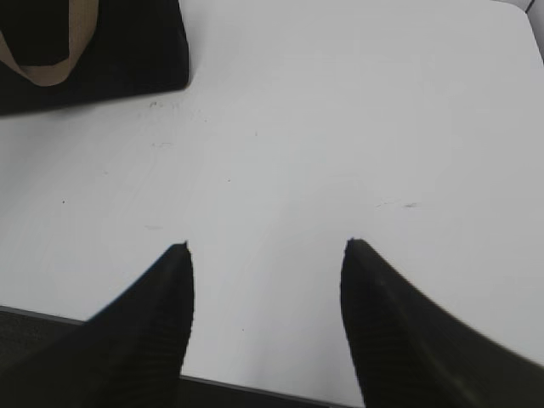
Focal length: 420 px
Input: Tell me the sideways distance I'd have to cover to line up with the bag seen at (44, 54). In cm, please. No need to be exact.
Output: Left by 21 cm.
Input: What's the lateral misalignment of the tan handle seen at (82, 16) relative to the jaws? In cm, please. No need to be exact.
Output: Left by 17 cm.
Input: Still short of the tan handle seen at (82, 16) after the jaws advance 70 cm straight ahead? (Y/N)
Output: N.
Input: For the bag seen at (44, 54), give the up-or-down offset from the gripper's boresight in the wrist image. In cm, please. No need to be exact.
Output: Up by 2 cm.
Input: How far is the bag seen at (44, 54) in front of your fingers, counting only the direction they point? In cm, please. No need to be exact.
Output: ~33 cm.
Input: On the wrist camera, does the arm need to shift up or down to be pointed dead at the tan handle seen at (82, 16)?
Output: Up.
